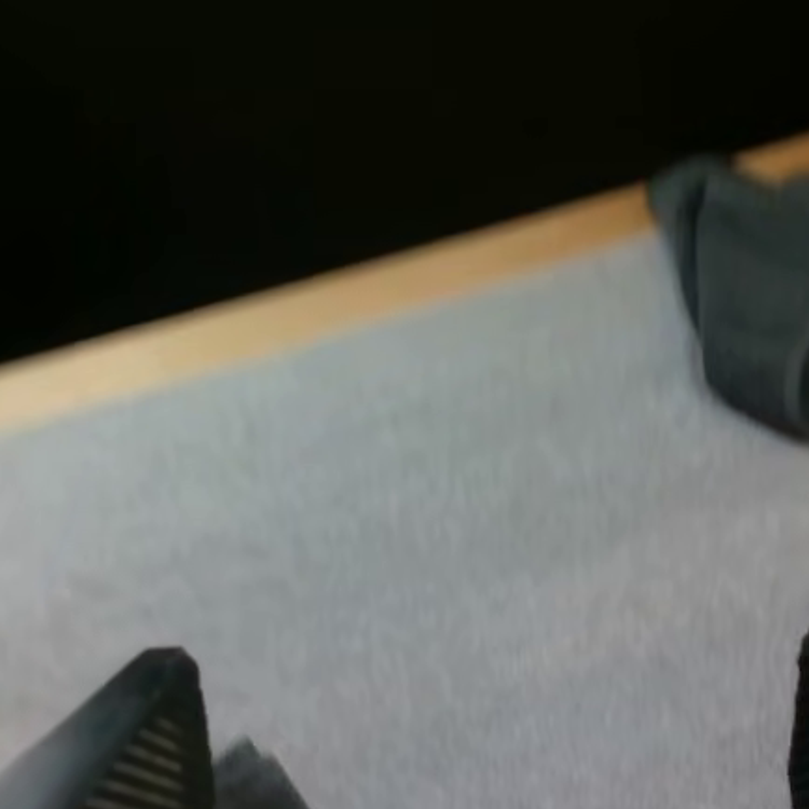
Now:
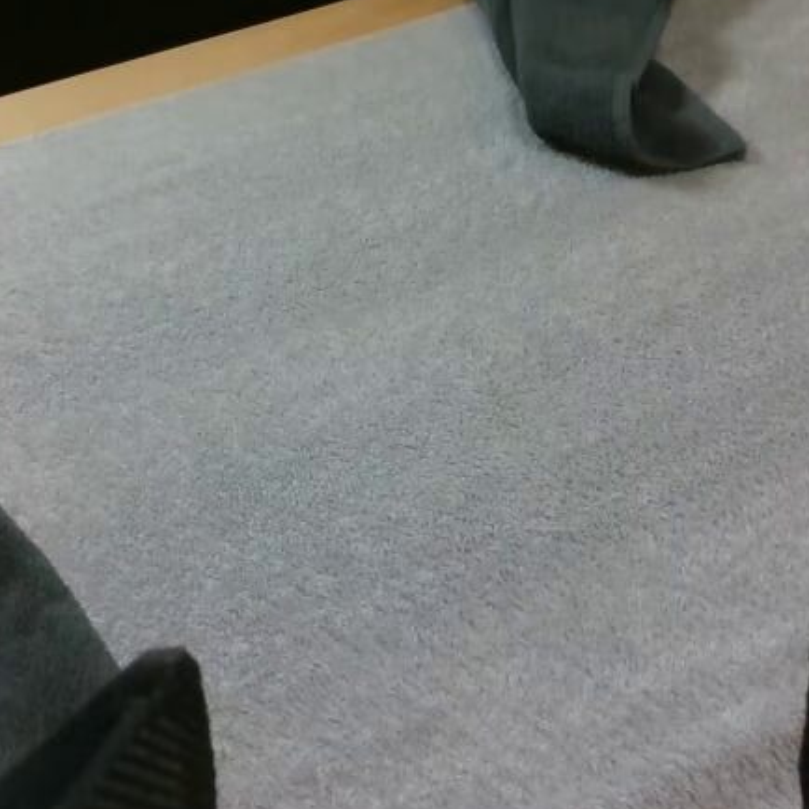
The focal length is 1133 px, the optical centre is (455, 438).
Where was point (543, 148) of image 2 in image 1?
[716, 402]
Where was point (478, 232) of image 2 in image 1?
[655, 490]
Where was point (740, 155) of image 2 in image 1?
out of view
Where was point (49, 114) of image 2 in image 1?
[292, 327]
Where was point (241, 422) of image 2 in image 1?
[451, 669]
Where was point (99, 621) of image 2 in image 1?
out of view
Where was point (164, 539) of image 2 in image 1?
[390, 781]
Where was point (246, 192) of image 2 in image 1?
[457, 427]
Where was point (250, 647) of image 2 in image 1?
out of view
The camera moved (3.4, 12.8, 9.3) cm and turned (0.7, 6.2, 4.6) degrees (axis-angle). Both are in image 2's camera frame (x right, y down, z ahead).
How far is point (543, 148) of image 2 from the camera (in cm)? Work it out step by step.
Match in image 1: (716, 402)
Lens distortion: small
Corrected for the turn = (716, 402) rotated by (-0.7, -6.2, -4.6) degrees = (587, 401)
Shift in y = 401 - 148 = 253 px
Pixels from centre = 401 - 438 = -37 px
Depth = (focal length * move down - pixels from centre * move ahead) / shift = (1133 * 12.8 - (-37) * 9.3) / 253 = (14502.4 - (-344.1)) / 253 = 14846.5 / 253 = 58.7 cm
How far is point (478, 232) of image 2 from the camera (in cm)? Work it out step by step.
Match in image 1: (655, 490)
Lens distortion: small
Corrected for the turn = (655, 490) rotated by (-0.7, -6.2, -4.6) degrees = (535, 492)
Shift in y = 492 - 232 = 260 px
Pixels from centre = 492 - 438 = 54 px
Depth = (focal length * move down - pixels from centre * move ahead) / shift = (1133 * 12.8 - 54 * 9.3) / 260 = (14502.4 - 502.2) / 260 = 14000.2 / 260 = 53.8 cm
